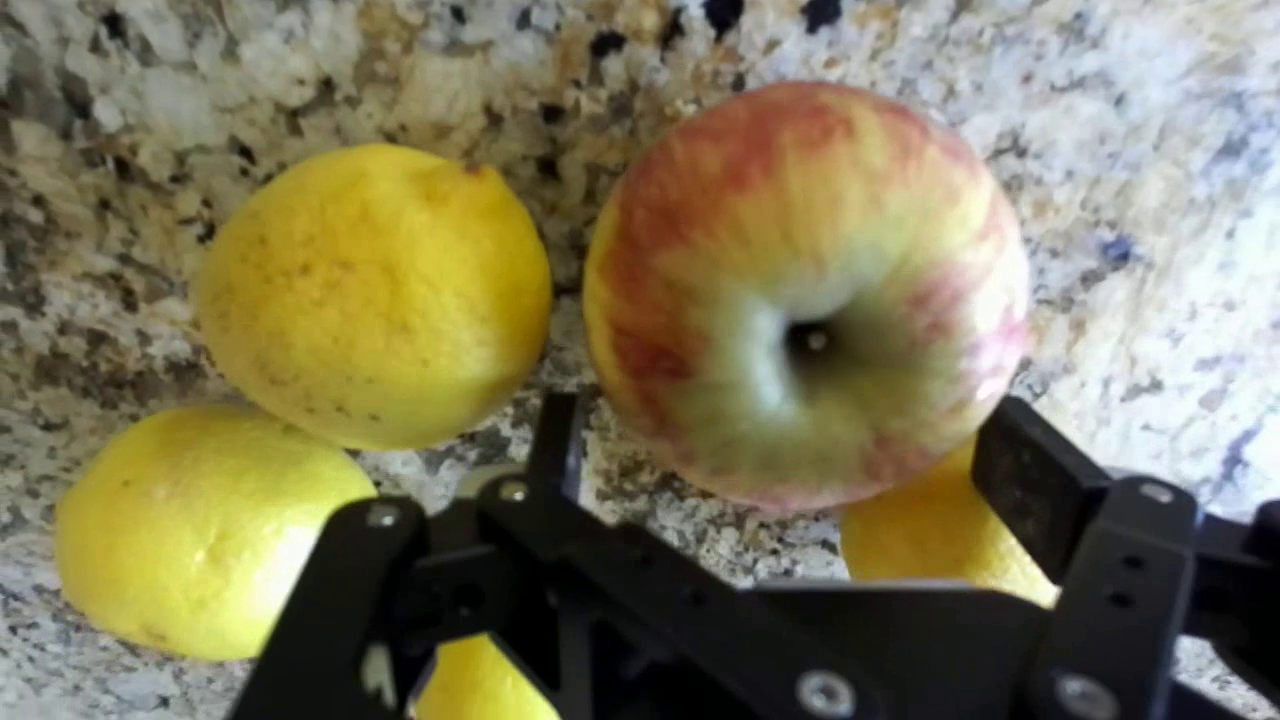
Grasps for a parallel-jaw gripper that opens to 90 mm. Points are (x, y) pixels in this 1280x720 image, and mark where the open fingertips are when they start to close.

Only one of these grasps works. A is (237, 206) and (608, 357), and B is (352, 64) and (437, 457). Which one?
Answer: B

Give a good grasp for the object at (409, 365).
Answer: [[207, 143], [555, 405]]

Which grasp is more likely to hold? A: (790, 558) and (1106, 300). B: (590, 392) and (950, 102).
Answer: B

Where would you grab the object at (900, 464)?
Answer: [[592, 386], [993, 170]]

